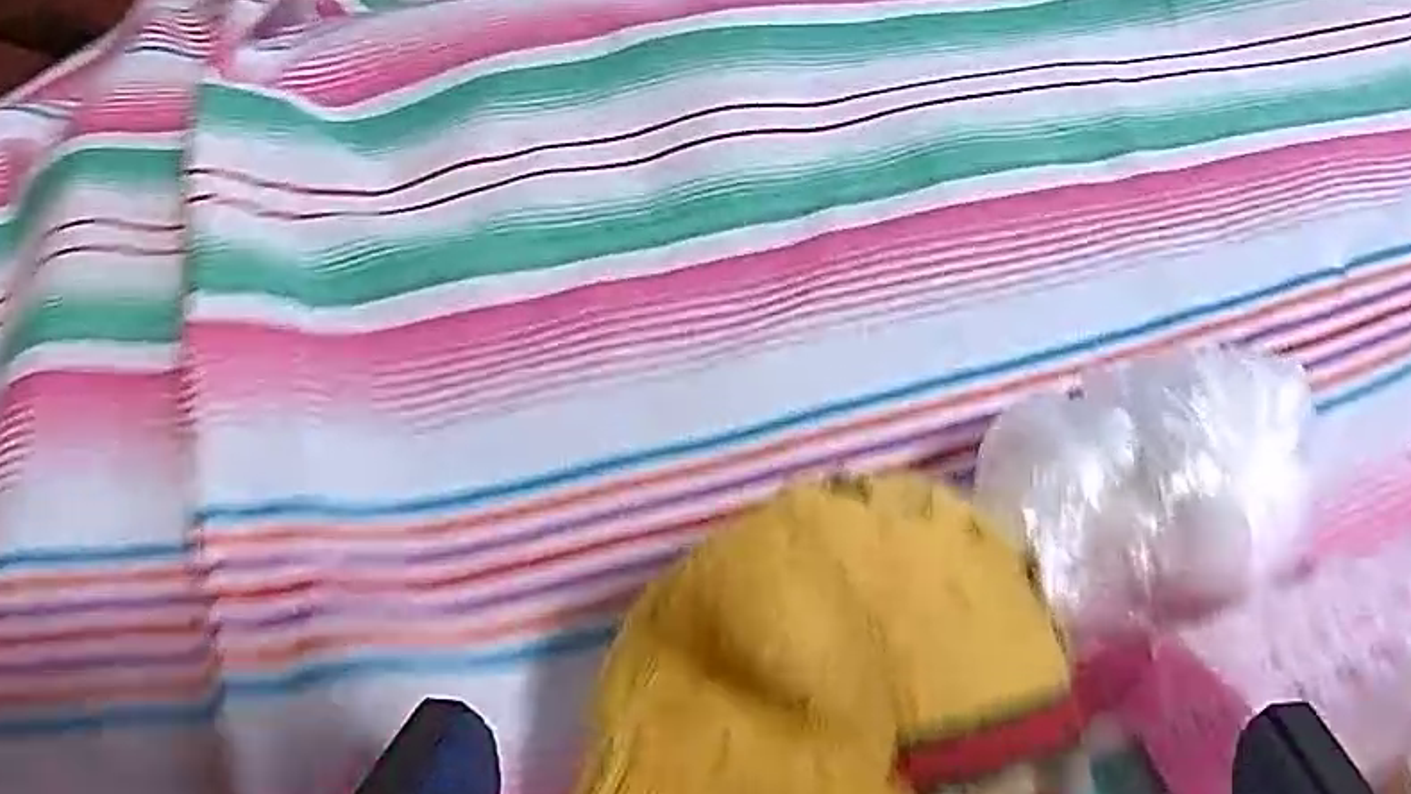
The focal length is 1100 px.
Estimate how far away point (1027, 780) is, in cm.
13.3
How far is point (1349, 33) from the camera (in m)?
0.299
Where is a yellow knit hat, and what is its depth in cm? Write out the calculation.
Position in the image: (852, 637)
Edge pixels: (605, 661), (985, 770)
Size in pixels = √((985 − 605)² + (770 − 661)²) = 395 px
Physical size ≈ 5.1 cm
Distance from the camera = focal length × physical size / size in pixels = 1100 × 5.1 / 395 = 14.2 cm
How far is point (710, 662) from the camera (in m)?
0.132
